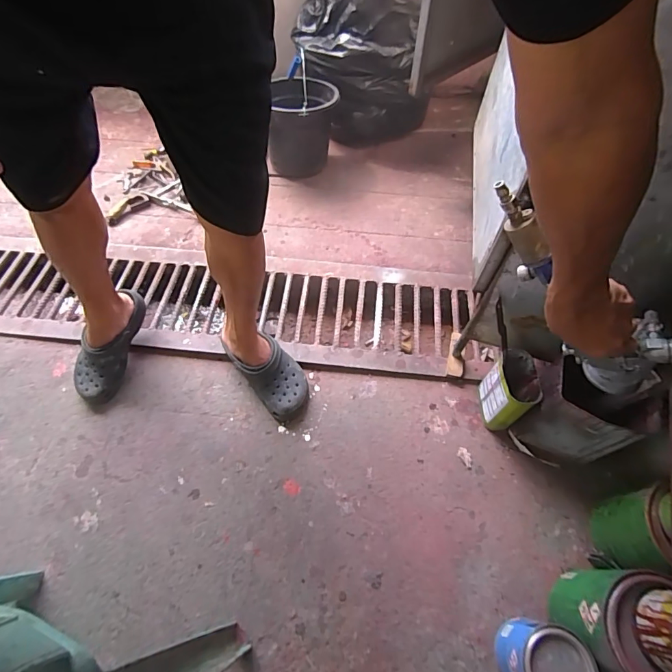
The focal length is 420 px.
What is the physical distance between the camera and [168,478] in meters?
0.91

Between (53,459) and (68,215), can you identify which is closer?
(68,215)

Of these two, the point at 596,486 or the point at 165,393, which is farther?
the point at 165,393

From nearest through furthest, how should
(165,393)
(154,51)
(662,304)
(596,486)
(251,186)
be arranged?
(154,51) < (251,186) < (662,304) < (596,486) < (165,393)

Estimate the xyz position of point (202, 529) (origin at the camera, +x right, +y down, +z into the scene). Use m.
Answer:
(-0.272, 0.390, 0.872)

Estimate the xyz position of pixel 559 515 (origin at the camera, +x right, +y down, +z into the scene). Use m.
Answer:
(0.449, 0.358, 0.864)

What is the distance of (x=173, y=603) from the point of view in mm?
813

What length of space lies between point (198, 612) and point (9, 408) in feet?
2.13

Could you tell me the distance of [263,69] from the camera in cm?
49.2

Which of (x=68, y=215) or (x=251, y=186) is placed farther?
(x=68, y=215)

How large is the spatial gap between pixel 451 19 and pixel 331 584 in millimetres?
1381

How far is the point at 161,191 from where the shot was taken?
1358 millimetres

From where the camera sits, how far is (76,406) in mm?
988

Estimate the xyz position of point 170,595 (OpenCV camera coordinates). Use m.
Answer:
(-0.314, 0.489, 0.820)

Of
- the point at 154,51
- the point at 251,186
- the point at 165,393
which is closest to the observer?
the point at 154,51

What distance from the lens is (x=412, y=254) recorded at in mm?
1237

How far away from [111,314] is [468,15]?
46.56 inches

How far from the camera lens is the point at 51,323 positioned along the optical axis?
109.0 cm

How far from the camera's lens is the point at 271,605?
0.81 metres

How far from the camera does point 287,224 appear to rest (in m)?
1.29

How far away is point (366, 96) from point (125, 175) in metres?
0.88

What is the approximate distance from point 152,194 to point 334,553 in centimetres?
118.9

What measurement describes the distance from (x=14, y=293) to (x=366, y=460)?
108.4cm
